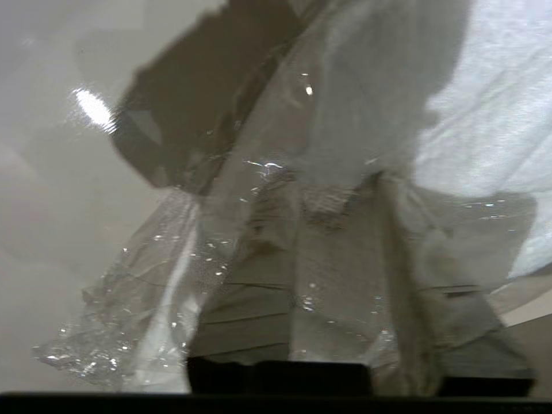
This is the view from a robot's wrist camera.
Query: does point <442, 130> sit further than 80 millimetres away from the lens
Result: yes
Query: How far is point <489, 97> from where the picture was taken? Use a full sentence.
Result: Relative to the camera, point <489, 97> sits at a depth of 134 millimetres.
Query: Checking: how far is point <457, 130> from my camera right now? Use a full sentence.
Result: The distance from the camera to point <457, 130> is 138 millimetres.
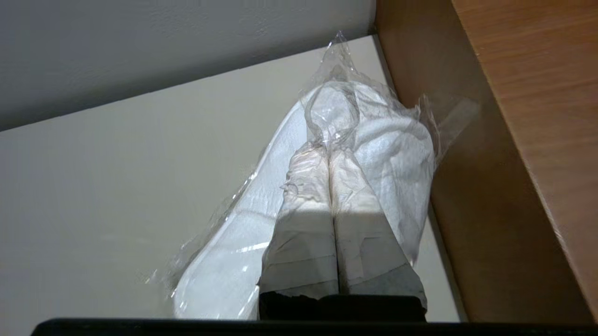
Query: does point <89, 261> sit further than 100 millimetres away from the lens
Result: yes
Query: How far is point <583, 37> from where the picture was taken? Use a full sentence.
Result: Relative to the camera, point <583, 37> sits at a depth of 112 millimetres.
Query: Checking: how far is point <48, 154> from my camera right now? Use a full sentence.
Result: The distance from the camera to point <48, 154> is 305 millimetres.
